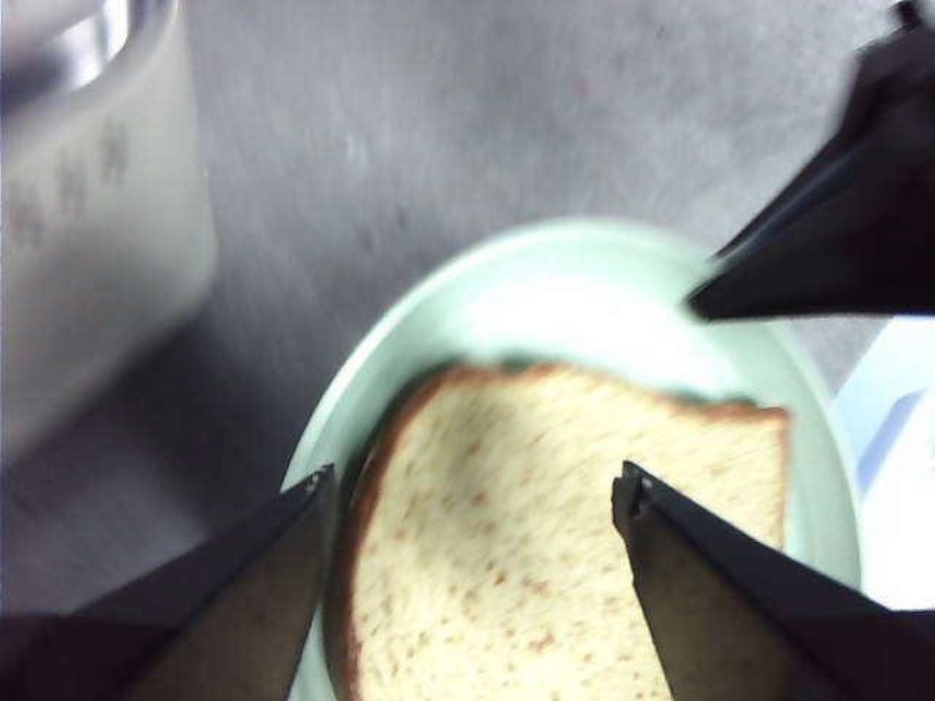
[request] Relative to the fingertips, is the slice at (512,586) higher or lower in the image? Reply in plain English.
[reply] In the image, the slice at (512,586) appears lower than the fingertips.
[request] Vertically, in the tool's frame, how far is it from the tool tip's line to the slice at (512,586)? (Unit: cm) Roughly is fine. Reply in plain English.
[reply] In the eye-in-hand camera, the up/down gap between the gripper's aim and the slice at (512,586) is 7cm down.
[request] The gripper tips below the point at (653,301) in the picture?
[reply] Yep.
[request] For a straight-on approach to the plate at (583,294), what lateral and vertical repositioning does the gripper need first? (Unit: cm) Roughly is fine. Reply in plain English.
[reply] The end effector points straight at the plate at (583,294) after shifting 4cm right and 1cm up.
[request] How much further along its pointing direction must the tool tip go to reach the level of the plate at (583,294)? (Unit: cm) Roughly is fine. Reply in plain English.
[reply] Measured along the approach axis, the fingertips are short of the plate at (583,294) by 11cm.
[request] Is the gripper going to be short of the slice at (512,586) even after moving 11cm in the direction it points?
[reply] nope
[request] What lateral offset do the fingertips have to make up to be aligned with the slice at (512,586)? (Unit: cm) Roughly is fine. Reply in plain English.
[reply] The left-right offset of the slice at (512,586) with respect to the end effector is 1cm right.
